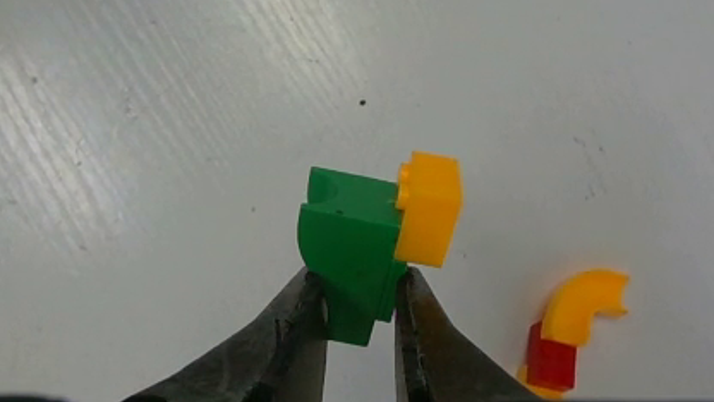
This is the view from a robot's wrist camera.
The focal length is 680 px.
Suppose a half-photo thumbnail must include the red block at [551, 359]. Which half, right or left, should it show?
right
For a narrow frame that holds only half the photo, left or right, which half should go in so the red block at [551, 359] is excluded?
left
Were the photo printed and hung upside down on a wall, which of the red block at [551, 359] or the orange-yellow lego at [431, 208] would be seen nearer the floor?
the orange-yellow lego
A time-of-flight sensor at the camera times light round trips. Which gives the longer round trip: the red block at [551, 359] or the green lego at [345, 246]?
the red block
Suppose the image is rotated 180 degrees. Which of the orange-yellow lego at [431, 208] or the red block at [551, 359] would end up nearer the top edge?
the red block
